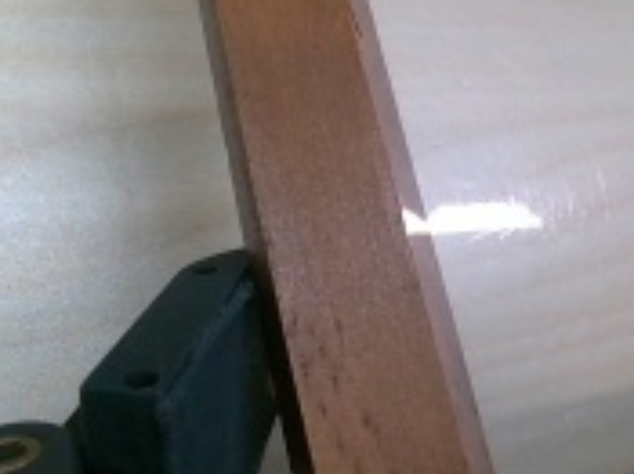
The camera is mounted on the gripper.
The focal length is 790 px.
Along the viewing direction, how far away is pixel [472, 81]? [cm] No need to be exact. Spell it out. seventeen centimetres
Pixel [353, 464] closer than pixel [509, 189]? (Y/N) Y
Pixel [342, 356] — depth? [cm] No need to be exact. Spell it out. eight centimetres
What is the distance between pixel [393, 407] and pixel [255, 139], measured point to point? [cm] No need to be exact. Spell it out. three centimetres
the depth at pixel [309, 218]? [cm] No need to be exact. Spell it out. eight centimetres
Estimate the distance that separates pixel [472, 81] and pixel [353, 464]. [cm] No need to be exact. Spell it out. twelve centimetres
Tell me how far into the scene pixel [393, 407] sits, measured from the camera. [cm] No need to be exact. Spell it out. eight centimetres
